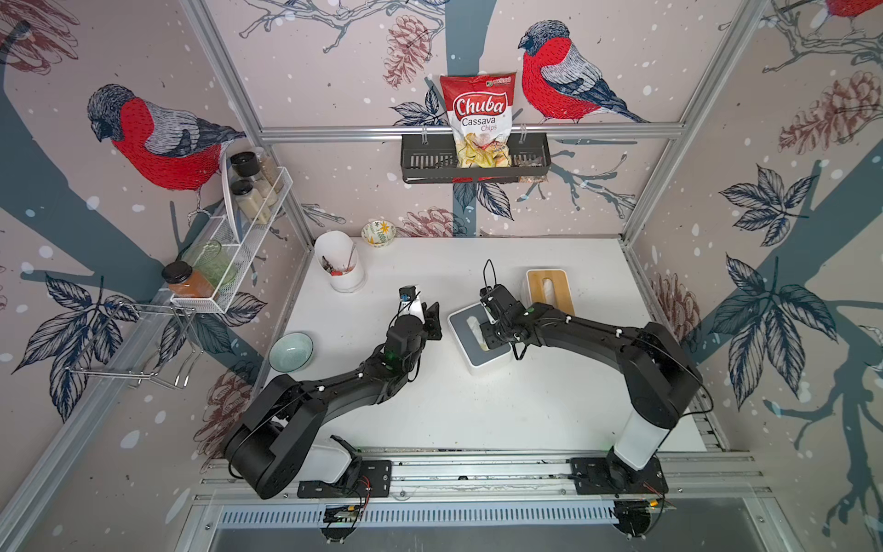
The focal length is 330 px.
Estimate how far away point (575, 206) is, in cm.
120.4
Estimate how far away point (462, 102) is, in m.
0.800
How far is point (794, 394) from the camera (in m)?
0.674
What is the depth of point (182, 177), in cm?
71.9
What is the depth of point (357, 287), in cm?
106.7
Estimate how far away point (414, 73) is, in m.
0.859
